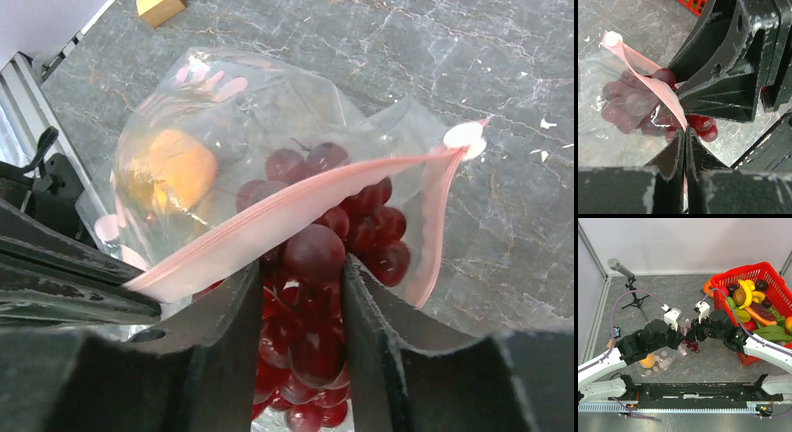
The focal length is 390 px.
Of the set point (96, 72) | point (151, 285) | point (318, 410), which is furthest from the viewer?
point (96, 72)

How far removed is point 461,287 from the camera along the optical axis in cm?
28.4

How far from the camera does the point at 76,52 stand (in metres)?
0.531

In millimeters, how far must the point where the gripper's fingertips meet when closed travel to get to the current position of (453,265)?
186

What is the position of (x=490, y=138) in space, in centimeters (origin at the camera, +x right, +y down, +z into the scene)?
(16.1, -6.1, 29.8)

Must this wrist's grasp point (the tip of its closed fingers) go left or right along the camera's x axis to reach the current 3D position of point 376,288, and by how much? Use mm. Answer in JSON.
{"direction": "right", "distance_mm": 19}

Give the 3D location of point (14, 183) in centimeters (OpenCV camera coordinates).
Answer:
(-24.4, -2.9, 35.7)

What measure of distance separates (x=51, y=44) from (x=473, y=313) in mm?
655

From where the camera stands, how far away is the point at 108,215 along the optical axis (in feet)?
1.407

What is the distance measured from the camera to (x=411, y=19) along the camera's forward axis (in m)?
0.346

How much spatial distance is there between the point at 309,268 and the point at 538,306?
21.9cm

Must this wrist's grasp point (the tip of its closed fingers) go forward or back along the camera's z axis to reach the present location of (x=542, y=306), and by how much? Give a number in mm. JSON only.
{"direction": "forward", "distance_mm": 111}

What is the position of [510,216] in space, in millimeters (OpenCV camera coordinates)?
(167, 0, 280)

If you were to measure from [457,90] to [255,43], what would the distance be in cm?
21.4

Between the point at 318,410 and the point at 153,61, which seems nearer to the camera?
the point at 318,410

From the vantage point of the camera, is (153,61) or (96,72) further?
(96,72)

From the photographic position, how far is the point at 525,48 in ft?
0.987

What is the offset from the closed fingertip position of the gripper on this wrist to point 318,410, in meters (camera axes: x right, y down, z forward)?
(0.007, 0.060, 0.003)

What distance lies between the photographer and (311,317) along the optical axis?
0.136 metres

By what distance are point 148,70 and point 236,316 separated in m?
0.451

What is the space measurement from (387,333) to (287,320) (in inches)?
2.68

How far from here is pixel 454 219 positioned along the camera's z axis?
29.6cm

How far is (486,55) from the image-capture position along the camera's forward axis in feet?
1.024

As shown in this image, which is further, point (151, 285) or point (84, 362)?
point (151, 285)

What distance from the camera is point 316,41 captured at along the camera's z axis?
38.1 cm

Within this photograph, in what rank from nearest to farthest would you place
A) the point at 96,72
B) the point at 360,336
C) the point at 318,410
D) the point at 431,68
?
the point at 360,336
the point at 318,410
the point at 431,68
the point at 96,72

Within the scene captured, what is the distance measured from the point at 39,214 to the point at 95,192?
2.82 inches
